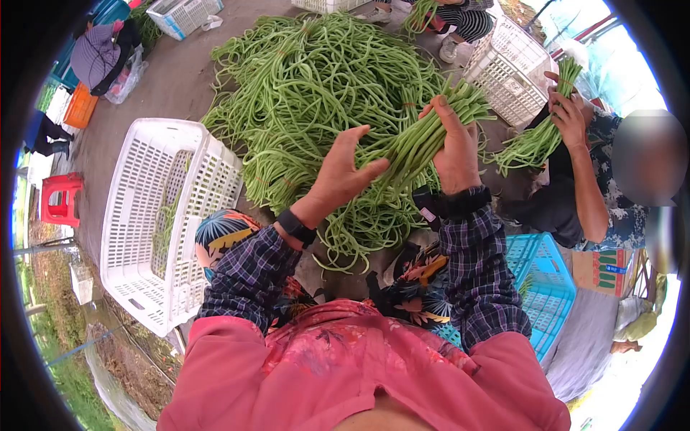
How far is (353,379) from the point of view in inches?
7.74

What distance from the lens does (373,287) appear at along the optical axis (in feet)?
1.710

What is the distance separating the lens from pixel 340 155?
0.297 m

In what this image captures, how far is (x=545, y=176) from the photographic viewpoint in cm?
89.1

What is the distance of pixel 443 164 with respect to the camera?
273 mm

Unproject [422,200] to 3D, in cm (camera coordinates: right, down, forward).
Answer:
(10.8, -3.6, 31.0)

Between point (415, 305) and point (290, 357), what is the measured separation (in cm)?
27.3

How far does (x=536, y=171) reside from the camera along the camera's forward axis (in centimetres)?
79.5

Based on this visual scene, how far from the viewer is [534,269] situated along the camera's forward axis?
0.713 m

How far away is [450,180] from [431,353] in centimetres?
22.3

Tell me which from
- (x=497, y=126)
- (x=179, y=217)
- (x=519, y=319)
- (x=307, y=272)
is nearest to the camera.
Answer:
(x=519, y=319)

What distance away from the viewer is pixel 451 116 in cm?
22.8

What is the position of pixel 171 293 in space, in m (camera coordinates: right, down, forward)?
(-0.488, 0.189, 0.436)

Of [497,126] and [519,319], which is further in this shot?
[497,126]

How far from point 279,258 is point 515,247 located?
0.747 metres

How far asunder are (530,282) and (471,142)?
98.1cm

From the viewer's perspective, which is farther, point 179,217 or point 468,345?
point 179,217

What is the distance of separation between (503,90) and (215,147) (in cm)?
123.5

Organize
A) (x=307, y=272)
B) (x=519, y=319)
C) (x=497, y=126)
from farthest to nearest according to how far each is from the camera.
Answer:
(x=497, y=126), (x=307, y=272), (x=519, y=319)

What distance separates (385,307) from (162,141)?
988mm

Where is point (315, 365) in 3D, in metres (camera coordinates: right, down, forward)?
(-0.040, 0.168, 0.222)

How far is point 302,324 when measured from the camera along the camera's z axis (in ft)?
1.264

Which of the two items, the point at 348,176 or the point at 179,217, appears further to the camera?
the point at 179,217
